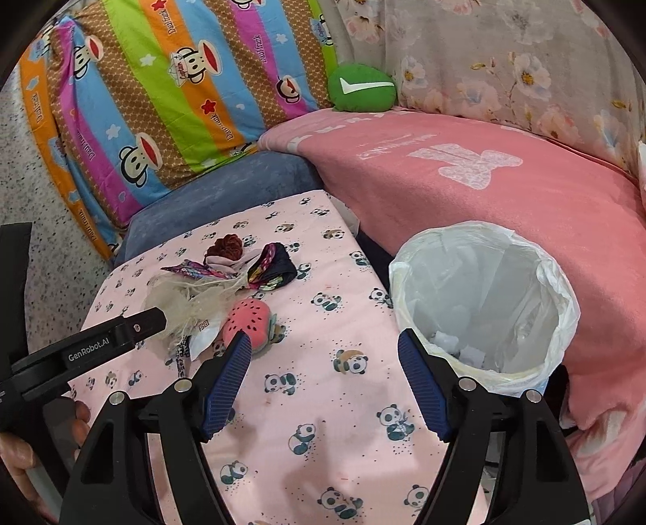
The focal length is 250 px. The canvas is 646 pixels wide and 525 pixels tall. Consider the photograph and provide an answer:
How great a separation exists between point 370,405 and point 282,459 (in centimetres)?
9.7

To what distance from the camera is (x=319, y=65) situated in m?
0.963

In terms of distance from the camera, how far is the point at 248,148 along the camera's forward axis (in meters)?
1.047

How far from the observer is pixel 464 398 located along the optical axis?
0.216 ft

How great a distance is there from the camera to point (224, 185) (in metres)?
0.802

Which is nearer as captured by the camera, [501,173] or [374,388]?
[374,388]

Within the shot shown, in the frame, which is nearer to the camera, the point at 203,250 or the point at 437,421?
the point at 437,421

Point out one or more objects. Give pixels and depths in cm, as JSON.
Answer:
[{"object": "pink-covered sofa", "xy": [484, 181], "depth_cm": 37.9}, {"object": "white-lined bin", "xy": [484, 303], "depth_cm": 38.9}]

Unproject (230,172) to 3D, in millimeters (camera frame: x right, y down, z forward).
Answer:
(-380, -400, 908)

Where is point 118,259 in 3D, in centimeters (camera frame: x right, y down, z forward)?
(-91.4, -5.4, 83.4)

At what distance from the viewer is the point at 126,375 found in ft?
0.888

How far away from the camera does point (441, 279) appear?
0.394 metres

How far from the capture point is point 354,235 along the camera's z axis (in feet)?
2.292

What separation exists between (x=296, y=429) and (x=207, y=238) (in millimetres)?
433

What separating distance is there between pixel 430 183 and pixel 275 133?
2.754 ft

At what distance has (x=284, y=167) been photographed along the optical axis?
0.806 metres

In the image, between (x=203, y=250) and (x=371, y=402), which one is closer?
(x=371, y=402)

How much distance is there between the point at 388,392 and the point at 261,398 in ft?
0.421
